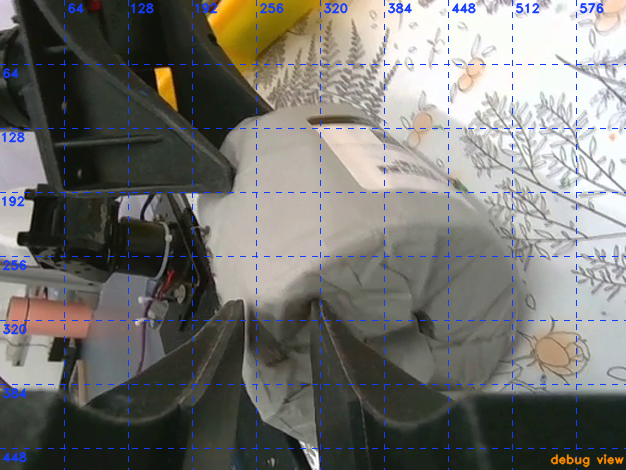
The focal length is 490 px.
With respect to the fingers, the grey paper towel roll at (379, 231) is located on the right.
